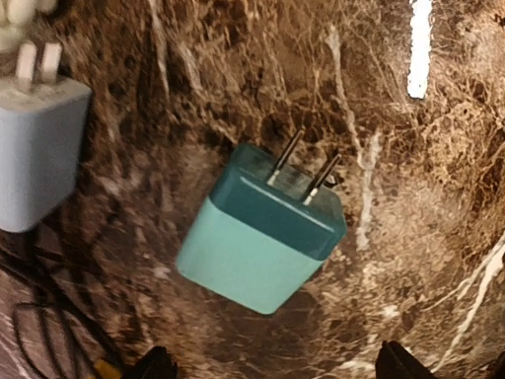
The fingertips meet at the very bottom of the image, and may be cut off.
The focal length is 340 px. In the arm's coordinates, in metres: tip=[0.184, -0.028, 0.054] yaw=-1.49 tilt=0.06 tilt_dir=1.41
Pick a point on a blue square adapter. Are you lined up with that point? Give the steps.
Blue square adapter: pixel (269, 224)
Spot straight below the gripper: (280, 315)
Offset right in the image ~ -0.003 m
Offset up in the image ~ 0.038 m
Image right, in the arm's axes = (cos(yaw), sin(yaw)) = (cos(-1.49), sin(-1.49)) = (0.081, -0.997)
Image up, in the arm's axes = (-sin(yaw), cos(yaw)) = (0.997, 0.081)
Move = offset right * image right + offset up * image up = -0.003 * (0.081, -0.997) + 0.038 * (0.997, 0.081) = (0.038, 0.006) m
Goal = tip + move = (0.184, -0.028) + (0.038, 0.006) = (0.222, -0.022) m
Distance to move = sqrt(0.038**2 + 0.006**2) = 0.038 m
Lined up (within 0.02 m)? 0.038 >= 0.02, so no
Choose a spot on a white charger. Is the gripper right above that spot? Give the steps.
White charger: pixel (26, 122)
Spot straight below the gripper: (280, 315)
Offset right in the image ~ -0.067 m
Offset up in the image ~ 0.074 m
Image right, in the arm's axes = (cos(yaw), sin(yaw)) = (cos(-1.49), sin(-1.49)) = (0.081, -0.997)
Image up, in the arm's axes = (-sin(yaw), cos(yaw)) = (0.997, 0.081)
Move = offset right * image right + offset up * image up = -0.067 * (0.081, -0.997) + 0.074 * (0.997, 0.081) = (0.068, 0.073) m
Goal = tip + move = (0.184, -0.028) + (0.068, 0.073) = (0.252, 0.045) m
Distance to move = sqrt(0.068**2 + 0.073**2) = 0.100 m
Lined up (within 0.02 m)? 0.100 >= 0.02, so no
